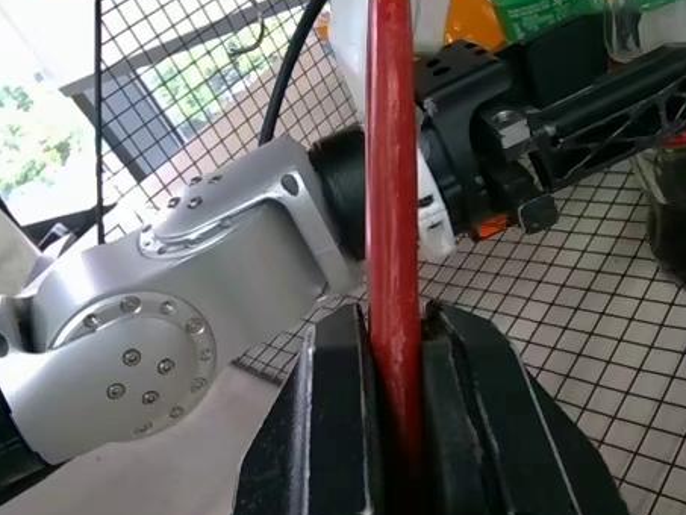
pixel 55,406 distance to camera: 17 centimetres
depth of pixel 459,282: 31 centimetres
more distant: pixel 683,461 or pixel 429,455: Pixel 683,461
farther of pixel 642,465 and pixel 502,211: Pixel 642,465
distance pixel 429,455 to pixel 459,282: 25 centimetres
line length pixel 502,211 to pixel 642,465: 11 centimetres
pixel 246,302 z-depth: 19 centimetres
